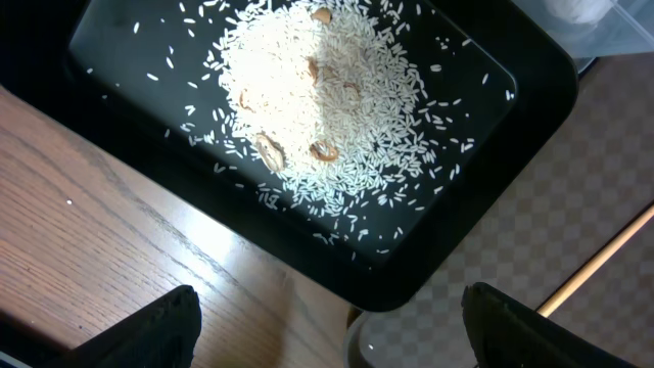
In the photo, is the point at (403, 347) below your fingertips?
yes
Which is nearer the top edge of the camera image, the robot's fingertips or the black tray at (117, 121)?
the black tray at (117, 121)
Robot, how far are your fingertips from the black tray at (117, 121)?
approx. 7.4 inches
